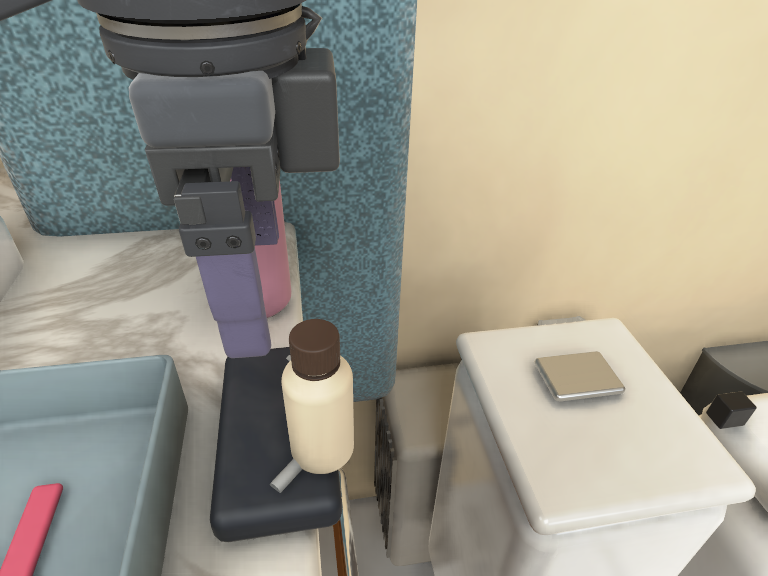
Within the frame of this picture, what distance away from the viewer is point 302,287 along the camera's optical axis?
606 mm

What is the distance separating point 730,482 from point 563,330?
0.225m

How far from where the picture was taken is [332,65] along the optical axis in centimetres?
17.4

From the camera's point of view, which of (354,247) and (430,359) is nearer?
(354,247)

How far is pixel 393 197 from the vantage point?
558mm

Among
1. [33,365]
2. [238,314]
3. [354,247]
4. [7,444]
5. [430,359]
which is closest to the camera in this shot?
[238,314]

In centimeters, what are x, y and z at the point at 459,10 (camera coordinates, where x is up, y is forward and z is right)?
(33.7, 61.9, 9.2)

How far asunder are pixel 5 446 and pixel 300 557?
0.657 ft

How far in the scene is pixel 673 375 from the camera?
1156mm

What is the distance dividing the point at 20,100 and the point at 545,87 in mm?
602

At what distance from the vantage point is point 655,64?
70.3 cm

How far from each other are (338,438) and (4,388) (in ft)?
0.695

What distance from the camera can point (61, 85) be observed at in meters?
0.434

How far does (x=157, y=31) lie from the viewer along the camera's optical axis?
140mm

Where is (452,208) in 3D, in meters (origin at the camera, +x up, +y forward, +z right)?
(0.123, 0.787, 0.106)

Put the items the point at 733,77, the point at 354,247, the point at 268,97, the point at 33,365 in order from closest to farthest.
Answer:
the point at 268,97, the point at 33,365, the point at 354,247, the point at 733,77

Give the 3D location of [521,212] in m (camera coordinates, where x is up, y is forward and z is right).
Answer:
(0.120, 0.814, 0.219)

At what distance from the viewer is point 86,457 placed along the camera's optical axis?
1.022 ft

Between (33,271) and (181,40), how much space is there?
42.3 centimetres

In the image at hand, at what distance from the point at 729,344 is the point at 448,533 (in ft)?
2.630

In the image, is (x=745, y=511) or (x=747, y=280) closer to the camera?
(x=745, y=511)

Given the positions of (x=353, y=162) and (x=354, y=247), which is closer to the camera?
(x=353, y=162)

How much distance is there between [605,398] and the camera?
540mm
